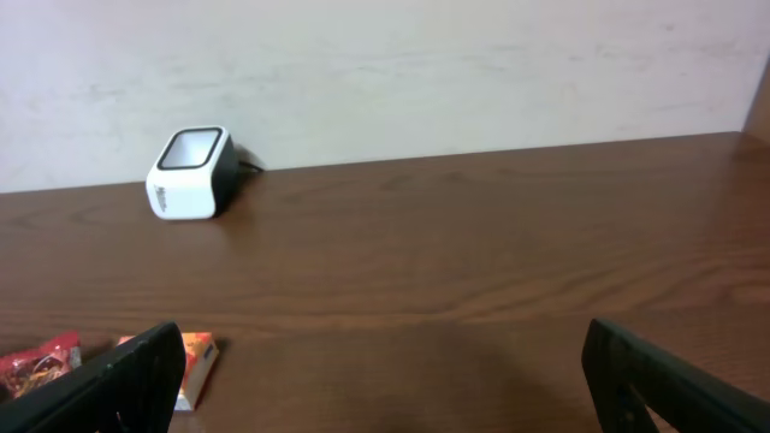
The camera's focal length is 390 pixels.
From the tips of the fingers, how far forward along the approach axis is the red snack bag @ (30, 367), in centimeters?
approx. 12.7 cm
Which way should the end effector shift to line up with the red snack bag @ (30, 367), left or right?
left
